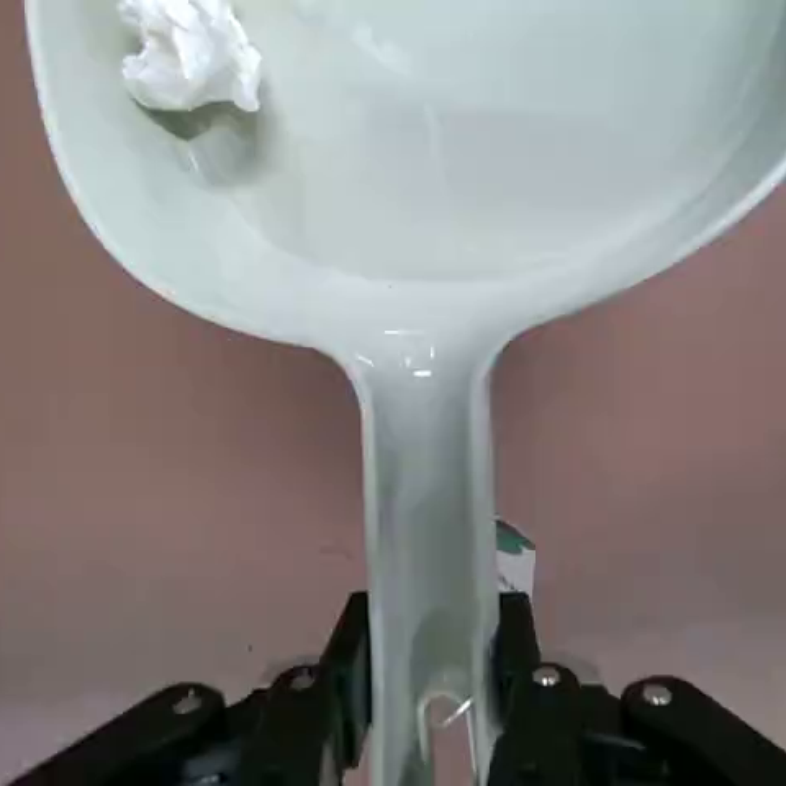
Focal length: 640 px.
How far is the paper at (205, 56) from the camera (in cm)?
18.6
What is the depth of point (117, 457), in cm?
41.7
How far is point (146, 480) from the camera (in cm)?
42.0
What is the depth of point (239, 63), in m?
0.192
